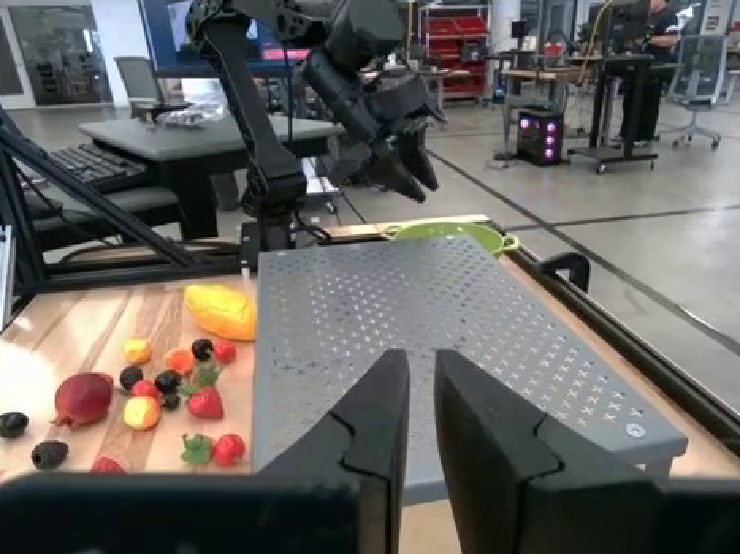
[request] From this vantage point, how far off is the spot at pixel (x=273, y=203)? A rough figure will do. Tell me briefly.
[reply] From where the picture was taken, the spot at pixel (x=273, y=203) is about 77 centimeters away.
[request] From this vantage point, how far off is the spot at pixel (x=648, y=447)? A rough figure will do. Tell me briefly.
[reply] From where the picture was taken, the spot at pixel (x=648, y=447) is about 26 centimeters away.
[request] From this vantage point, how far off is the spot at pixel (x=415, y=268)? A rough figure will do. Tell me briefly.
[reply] From where the picture was taken, the spot at pixel (x=415, y=268) is about 45 centimeters away.
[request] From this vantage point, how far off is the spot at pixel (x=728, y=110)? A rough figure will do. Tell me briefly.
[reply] From where the picture was taken, the spot at pixel (x=728, y=110) is about 596 centimeters away.
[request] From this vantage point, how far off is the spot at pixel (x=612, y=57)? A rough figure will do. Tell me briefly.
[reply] From where the picture was taken, the spot at pixel (x=612, y=57) is about 443 centimeters away.
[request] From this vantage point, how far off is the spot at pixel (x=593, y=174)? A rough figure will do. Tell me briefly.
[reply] From where the picture was taken, the spot at pixel (x=593, y=174) is about 466 centimeters away.
